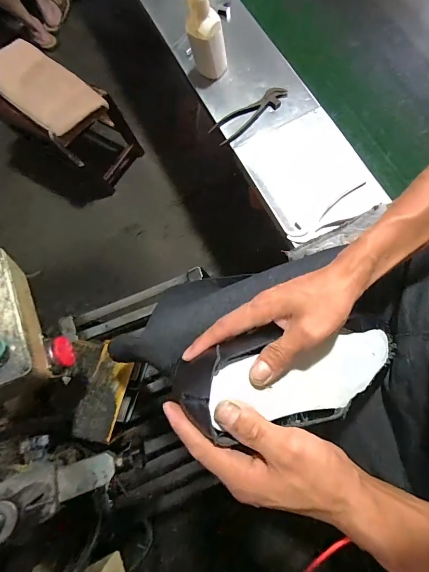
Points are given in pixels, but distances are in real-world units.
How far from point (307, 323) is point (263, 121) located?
0.540m

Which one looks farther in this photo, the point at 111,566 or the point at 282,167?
the point at 111,566

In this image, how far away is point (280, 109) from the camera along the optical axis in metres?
0.660

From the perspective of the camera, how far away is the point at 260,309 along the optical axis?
1.019 ft

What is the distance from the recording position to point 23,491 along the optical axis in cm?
54.3

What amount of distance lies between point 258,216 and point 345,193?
0.765m

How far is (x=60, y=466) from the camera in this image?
58.0cm

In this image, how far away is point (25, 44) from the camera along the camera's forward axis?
3.656ft

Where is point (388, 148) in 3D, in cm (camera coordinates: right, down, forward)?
(38.2, -30.4, 63.3)

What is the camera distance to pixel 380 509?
11.01 inches

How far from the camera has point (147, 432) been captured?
1.080 m

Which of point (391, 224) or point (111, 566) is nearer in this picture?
point (391, 224)

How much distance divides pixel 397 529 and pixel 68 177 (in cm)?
166.8

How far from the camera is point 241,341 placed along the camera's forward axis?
32.4 cm

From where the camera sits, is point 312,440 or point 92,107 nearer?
point 312,440

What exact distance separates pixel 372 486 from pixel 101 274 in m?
1.423

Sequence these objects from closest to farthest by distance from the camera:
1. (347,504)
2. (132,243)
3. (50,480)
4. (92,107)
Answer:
(347,504), (50,480), (92,107), (132,243)

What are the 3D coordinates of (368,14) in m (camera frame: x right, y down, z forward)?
(0.441, -0.784, 0.773)

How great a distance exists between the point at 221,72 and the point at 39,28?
1.485 metres

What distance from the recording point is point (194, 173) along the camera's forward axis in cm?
136.4

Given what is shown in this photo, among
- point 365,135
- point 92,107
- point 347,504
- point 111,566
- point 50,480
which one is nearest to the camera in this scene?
point 347,504

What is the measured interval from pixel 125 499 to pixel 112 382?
15.89 inches

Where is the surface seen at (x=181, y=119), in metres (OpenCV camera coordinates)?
(-0.128, -0.690, 1.280)
